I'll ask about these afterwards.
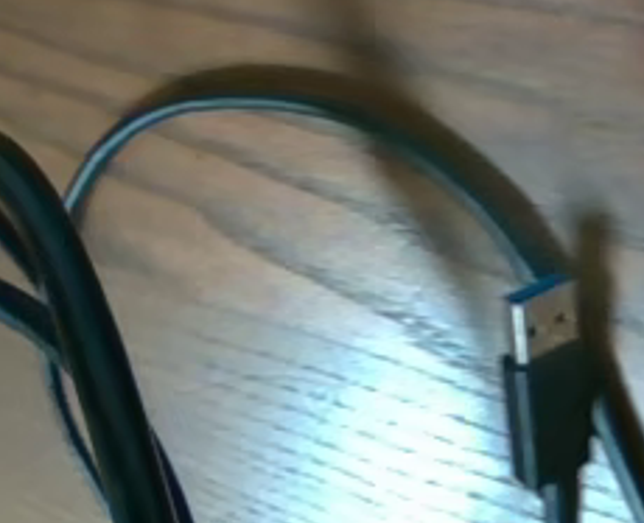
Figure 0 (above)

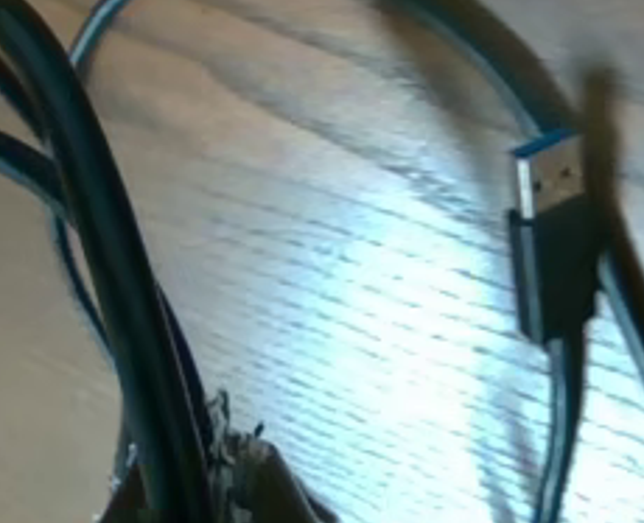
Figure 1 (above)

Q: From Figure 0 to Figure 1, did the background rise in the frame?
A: Yes.
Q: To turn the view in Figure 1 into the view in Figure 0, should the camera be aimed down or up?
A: Up.
